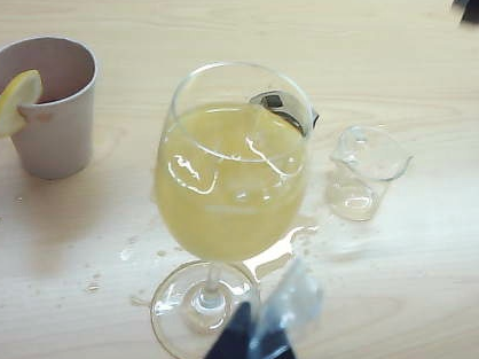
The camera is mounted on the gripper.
The goblet seen at (230, 170) lies roughly fifteen centimetres from the fingertips.
